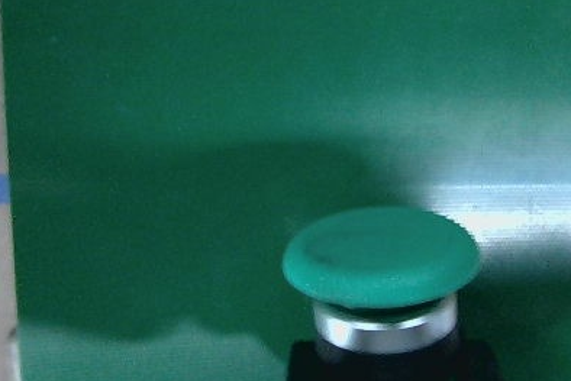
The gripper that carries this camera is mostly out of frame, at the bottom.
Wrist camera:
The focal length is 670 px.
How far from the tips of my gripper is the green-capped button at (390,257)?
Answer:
roughly 4 cm
